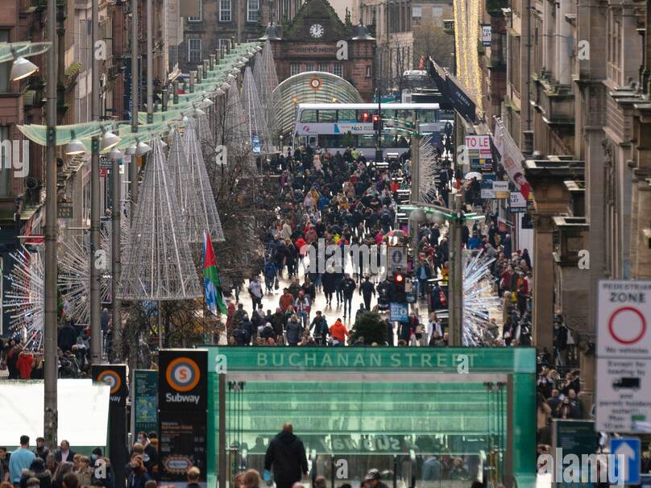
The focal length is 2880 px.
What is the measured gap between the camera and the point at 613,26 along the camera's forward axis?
197ft

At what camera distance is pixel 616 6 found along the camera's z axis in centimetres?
5919

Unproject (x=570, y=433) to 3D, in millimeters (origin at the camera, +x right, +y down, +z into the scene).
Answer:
(2712, 2104, 31840)

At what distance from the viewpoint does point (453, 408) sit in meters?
31.4

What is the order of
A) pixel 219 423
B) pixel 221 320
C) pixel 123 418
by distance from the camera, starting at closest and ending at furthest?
pixel 219 423
pixel 123 418
pixel 221 320

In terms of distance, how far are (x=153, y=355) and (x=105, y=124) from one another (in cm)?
463

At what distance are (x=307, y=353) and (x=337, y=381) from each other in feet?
1.70

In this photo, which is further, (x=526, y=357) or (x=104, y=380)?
(x=104, y=380)

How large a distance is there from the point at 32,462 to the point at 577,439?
6.15 m

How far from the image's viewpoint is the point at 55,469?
31837mm

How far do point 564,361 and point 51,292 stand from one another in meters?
19.4

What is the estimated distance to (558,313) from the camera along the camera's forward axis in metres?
62.0

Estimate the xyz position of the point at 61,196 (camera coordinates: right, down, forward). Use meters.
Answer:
(-7.32, -1.33, 79.84)

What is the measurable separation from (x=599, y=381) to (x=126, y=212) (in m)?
58.2

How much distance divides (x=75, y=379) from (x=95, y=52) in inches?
861

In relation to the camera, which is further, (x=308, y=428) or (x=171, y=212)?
(x=171, y=212)

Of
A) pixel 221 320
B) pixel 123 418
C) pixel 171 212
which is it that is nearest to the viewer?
pixel 123 418

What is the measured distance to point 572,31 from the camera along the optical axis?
70.8 meters

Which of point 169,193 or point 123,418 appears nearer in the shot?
point 123,418

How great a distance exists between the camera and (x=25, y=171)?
73.5 m

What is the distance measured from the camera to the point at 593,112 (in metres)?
62.5

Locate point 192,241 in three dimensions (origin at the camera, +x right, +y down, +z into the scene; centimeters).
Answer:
(-276, -6, 5987)

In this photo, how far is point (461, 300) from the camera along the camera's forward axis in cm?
5319
